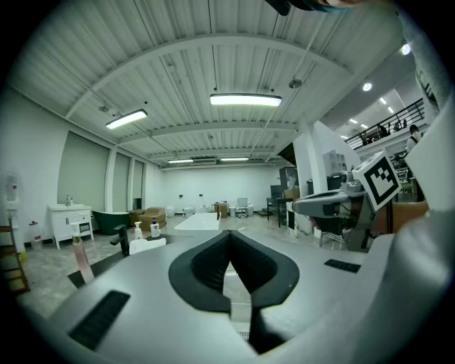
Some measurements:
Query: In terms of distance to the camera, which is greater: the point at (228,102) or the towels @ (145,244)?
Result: The point at (228,102).
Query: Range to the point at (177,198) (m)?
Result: About 5.303 m.
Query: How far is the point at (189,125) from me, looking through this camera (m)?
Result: About 2.517 m.
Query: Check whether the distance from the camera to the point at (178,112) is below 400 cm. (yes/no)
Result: Yes.
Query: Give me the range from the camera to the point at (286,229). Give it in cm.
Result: About 259.3 cm.
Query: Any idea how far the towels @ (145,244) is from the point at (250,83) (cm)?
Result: About 241.8 cm.
